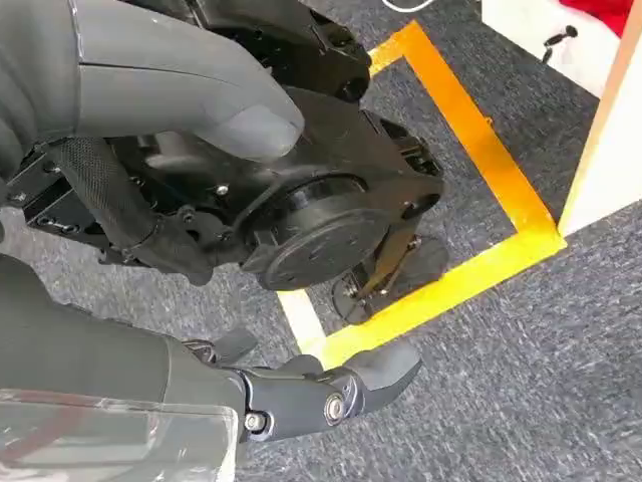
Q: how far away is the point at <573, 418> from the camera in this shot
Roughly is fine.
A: 714 mm
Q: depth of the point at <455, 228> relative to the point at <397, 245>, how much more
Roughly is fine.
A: 253 mm
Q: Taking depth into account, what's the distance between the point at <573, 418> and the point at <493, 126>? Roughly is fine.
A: 542 mm
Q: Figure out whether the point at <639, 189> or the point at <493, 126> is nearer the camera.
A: the point at <639, 189>
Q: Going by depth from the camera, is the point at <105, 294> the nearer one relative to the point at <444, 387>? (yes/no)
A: no
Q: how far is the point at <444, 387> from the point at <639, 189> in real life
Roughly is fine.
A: 449 mm
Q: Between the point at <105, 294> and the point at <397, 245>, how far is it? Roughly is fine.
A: 882 mm
